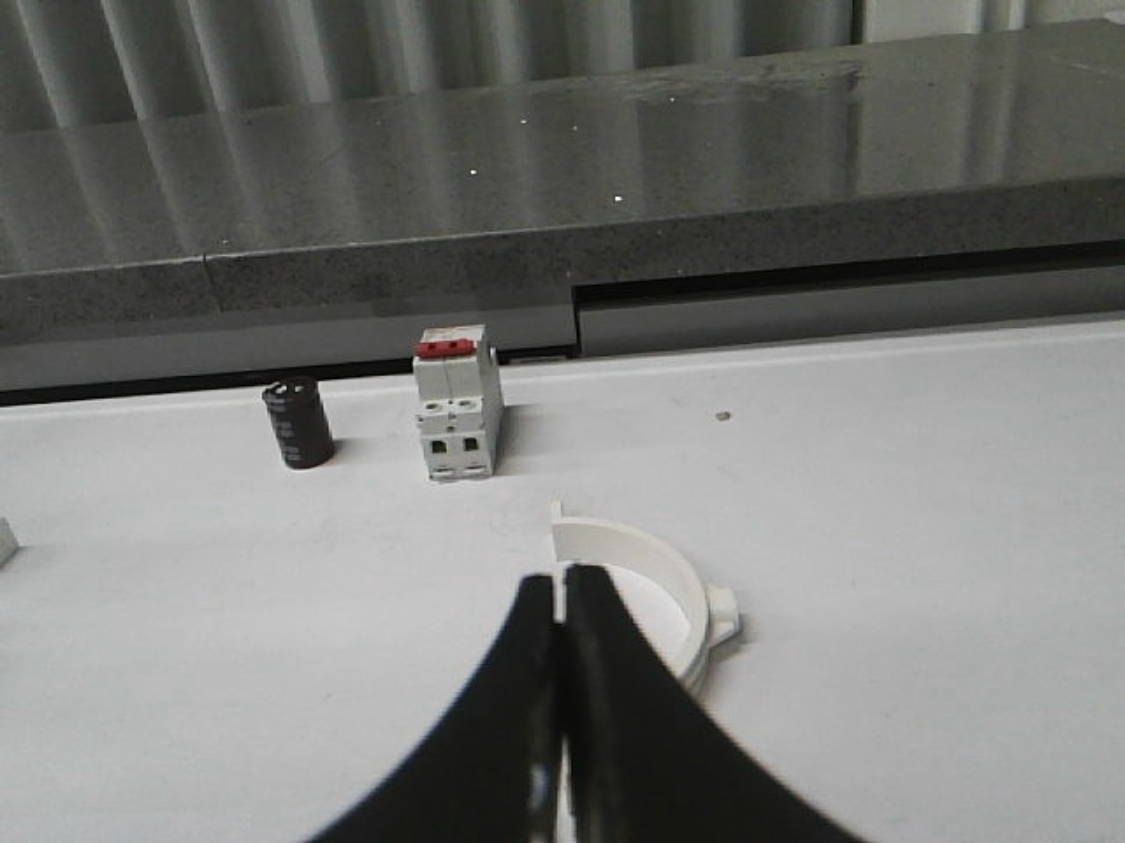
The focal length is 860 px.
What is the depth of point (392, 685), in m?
0.348
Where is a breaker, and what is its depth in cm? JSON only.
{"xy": [459, 417], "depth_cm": 45.4}
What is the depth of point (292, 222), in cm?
59.7
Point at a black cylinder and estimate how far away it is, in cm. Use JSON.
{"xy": [290, 399], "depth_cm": 48.2}
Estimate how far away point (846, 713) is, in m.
0.314
